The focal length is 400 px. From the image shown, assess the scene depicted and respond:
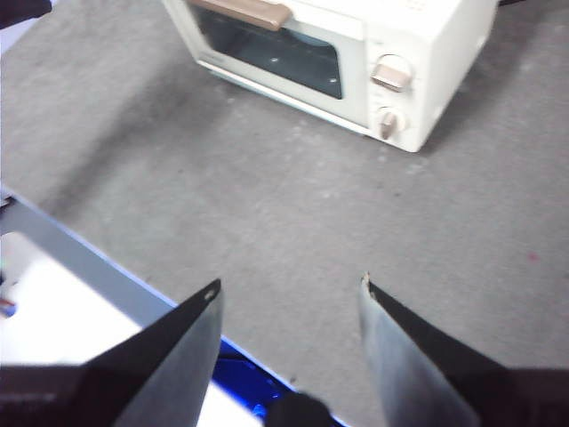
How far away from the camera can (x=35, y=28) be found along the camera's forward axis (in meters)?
0.78

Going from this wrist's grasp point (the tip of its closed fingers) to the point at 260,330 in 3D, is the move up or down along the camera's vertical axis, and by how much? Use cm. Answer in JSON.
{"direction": "down", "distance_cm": 10.9}

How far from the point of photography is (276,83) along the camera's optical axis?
0.54 m

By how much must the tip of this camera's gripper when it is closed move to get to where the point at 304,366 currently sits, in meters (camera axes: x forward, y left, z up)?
(0.300, -0.014, -0.141)

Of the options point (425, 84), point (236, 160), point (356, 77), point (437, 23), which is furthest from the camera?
point (236, 160)

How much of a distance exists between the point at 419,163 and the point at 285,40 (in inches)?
8.69

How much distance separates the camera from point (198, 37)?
0.56m

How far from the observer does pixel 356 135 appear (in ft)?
1.79

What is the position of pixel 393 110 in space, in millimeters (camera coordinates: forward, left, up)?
(435, -110, 110)

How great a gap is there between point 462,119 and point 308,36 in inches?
9.36

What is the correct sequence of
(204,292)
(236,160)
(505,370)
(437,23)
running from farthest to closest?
(236,160) > (437,23) > (204,292) > (505,370)

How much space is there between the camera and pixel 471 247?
0.45 m

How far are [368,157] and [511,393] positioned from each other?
19.12 inches

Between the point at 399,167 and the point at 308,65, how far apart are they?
0.557 feet

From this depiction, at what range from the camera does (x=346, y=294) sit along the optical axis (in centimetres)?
45.7

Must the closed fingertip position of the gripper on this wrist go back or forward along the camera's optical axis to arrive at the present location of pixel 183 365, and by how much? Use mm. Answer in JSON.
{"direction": "back", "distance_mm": 41}

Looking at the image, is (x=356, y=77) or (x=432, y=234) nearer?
(x=356, y=77)

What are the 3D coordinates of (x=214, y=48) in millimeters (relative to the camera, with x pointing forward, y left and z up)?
(560, 107, 228)

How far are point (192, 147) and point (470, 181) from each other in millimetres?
380

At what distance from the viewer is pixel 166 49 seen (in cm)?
68.7

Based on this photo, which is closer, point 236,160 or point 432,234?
point 432,234

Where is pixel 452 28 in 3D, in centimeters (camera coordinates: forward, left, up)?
(35.8, -14.2, 16.3)

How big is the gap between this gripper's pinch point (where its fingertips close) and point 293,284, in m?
0.34

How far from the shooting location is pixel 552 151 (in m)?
0.48

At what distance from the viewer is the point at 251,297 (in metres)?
0.48

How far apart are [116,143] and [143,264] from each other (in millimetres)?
213

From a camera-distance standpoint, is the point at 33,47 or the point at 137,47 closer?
the point at 137,47
